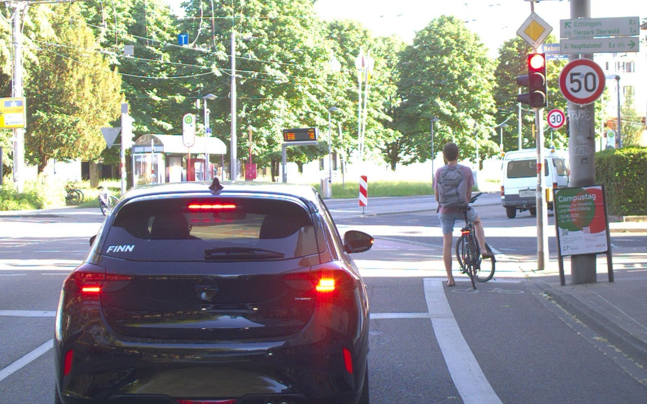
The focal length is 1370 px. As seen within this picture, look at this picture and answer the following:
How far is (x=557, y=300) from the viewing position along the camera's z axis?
1623cm

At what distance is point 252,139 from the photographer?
76.2 metres

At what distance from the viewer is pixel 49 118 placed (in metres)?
62.8

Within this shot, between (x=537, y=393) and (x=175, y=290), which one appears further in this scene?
(x=537, y=393)

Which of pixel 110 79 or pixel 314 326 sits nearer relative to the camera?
pixel 314 326

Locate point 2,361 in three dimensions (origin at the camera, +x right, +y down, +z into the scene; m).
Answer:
(-2.56, 1.26, 10.90)

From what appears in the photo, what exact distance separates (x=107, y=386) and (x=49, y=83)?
57.7 m

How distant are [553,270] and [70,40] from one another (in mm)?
46119

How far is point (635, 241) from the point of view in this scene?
94.6ft

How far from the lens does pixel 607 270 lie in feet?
66.9

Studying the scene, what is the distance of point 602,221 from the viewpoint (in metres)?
37.5

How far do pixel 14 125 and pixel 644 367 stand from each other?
47.9 m

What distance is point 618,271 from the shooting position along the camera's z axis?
20213 millimetres

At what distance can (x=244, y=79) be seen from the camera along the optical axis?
7445 cm

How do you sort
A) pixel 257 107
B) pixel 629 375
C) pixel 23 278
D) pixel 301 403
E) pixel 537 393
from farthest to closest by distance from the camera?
pixel 257 107 → pixel 23 278 → pixel 629 375 → pixel 537 393 → pixel 301 403

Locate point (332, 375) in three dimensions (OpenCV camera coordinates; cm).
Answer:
(5, 88, 702)

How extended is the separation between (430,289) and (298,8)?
5960 cm

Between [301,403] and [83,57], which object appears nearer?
[301,403]

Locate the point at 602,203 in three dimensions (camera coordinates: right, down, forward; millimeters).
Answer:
(7770, 36, 38384)

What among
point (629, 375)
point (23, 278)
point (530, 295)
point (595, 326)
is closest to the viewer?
point (629, 375)

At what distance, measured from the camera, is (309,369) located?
6.90m

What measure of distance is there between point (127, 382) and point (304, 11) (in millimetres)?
69160

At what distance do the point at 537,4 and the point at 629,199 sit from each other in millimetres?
17179
